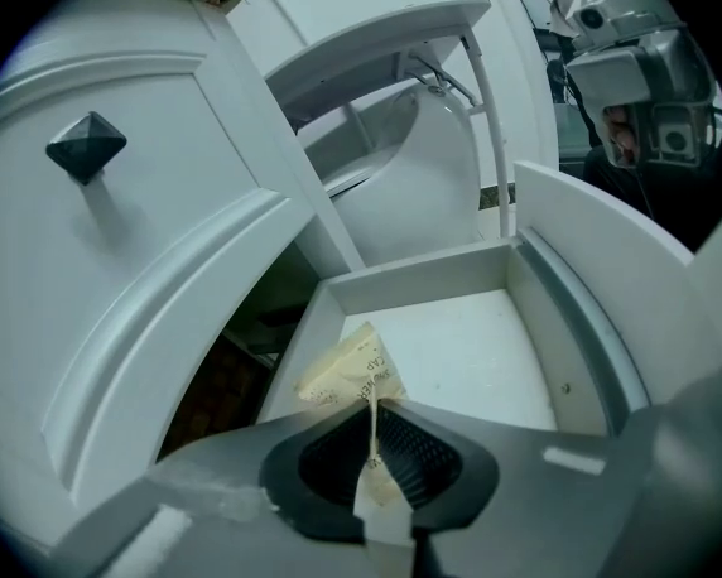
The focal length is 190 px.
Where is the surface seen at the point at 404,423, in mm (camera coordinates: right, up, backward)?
(20, -63, -76)

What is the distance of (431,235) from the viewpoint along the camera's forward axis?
1.863 feet

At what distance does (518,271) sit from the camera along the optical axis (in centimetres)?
15.6

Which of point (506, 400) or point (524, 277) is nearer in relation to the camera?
point (506, 400)

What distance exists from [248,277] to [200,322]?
4.1 centimetres

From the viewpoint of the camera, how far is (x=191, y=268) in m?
0.079

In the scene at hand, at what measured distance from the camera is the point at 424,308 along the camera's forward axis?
0.217 meters

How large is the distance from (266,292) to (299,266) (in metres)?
0.101

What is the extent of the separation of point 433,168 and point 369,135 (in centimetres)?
56.8

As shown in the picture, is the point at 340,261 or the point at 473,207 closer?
the point at 340,261

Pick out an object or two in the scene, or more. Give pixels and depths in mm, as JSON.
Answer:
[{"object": "drawer floor", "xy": [487, 355], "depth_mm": 154}, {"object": "small cream packet", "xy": [351, 377], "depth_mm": 109}]

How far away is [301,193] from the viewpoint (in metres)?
0.179

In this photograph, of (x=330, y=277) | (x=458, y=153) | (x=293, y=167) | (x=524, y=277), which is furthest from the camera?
(x=458, y=153)

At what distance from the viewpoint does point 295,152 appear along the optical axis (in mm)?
181

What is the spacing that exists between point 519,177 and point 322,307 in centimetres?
24.0

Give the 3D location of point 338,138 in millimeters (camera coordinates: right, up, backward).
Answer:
(-110, 745, -807)

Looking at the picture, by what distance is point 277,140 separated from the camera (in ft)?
0.507

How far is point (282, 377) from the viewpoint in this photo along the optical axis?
0.150m
